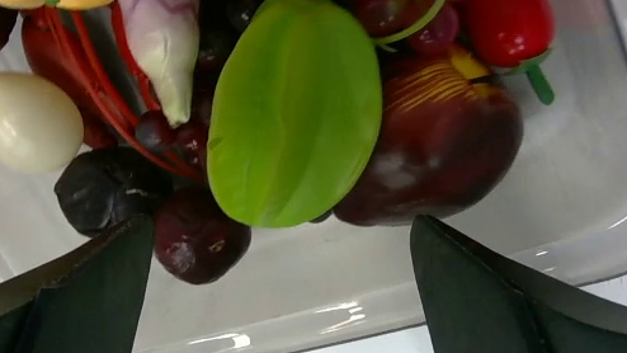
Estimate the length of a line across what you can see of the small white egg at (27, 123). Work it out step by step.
Real span ≈ 5.1 cm
Opposite edges: (23, 173), (32, 76)
Span in the image = sqrt((32 - 23)^2 + (173 - 76)^2) = 97 px
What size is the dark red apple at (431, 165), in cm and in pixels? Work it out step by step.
Real span ≈ 5.8 cm
Opposite edges: (411, 218), (465, 77)
Span in the image = sqrt((465 - 411)^2 + (218 - 77)^2) = 151 px
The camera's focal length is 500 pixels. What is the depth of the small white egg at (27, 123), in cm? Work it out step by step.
Distance from the camera = focal length * real span / span in the image = 500 * 5.1 / 97 = 26.3 cm
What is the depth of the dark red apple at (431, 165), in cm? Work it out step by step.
Distance from the camera = focal length * real span / span in the image = 500 * 5.8 / 151 = 19.2 cm
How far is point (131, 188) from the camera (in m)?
0.261
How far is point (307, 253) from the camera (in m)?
0.299
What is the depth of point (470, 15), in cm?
18.8
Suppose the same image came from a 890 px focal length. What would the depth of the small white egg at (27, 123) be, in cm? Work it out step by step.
Distance from the camera = focal length * real span / span in the image = 890 * 5.1 / 97 = 46.8 cm
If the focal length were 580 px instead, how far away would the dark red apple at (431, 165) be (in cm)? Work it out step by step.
Distance from the camera = focal length * real span / span in the image = 580 * 5.8 / 151 = 22.3 cm
